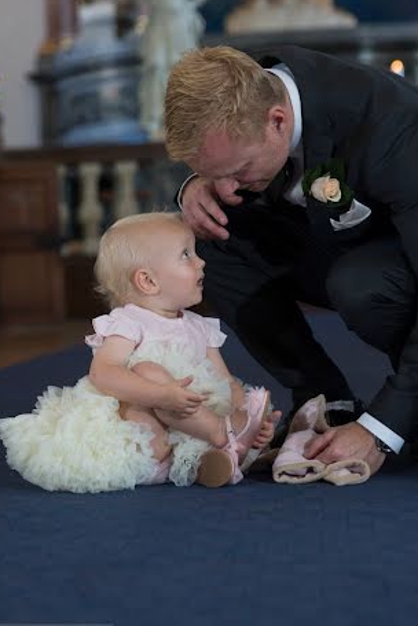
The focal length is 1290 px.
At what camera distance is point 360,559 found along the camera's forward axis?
188 cm

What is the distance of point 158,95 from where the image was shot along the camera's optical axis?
30.6ft

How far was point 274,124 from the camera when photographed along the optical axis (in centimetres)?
232

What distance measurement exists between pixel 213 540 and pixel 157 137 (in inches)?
283

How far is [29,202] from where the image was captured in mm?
7317

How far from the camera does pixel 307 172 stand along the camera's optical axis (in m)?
2.40

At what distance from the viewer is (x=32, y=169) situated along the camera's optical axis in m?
7.29

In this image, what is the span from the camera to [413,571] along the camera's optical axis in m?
1.81

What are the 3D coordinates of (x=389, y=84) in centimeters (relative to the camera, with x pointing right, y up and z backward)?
(35, 44, -248)

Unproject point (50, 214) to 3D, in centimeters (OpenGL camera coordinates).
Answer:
(-90, 56, -728)

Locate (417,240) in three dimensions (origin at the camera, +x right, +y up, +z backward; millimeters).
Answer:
(387, 134, -2396)

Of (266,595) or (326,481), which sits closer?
(266,595)

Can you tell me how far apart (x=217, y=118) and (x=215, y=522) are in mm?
689

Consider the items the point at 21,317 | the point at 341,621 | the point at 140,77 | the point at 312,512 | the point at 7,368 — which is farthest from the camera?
the point at 140,77

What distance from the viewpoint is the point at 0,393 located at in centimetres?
408

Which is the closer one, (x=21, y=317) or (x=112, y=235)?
(x=112, y=235)

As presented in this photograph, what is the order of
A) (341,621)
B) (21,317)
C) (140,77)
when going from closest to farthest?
(341,621) → (21,317) → (140,77)

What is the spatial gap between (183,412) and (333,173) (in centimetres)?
52

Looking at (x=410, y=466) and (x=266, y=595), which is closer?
(x=266, y=595)

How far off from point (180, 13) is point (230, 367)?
533 centimetres

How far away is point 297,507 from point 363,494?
0.49 ft

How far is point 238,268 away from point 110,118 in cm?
775

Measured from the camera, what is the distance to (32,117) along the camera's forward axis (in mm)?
10790
